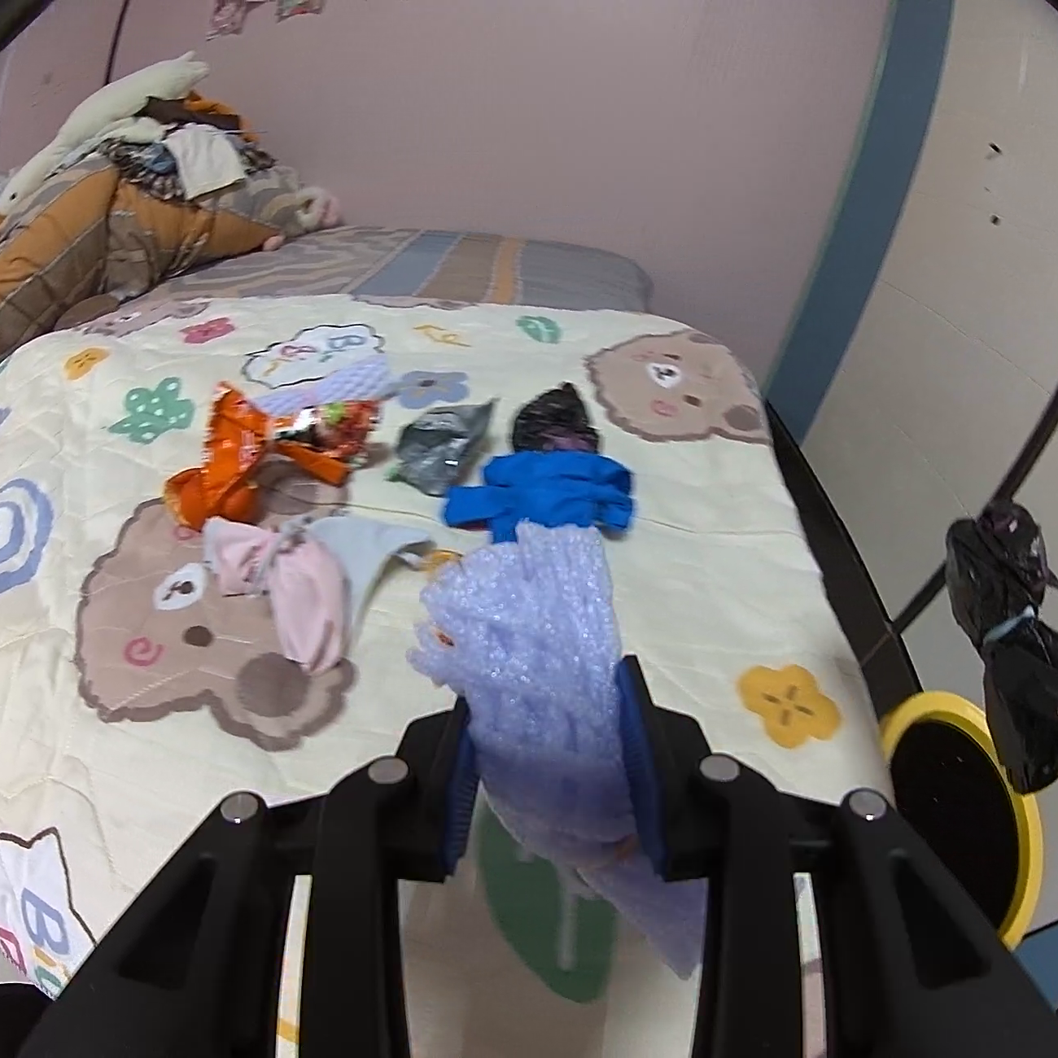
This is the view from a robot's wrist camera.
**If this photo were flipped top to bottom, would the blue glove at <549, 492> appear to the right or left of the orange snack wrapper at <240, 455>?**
right

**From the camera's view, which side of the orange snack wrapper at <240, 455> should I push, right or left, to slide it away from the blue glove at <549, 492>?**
right

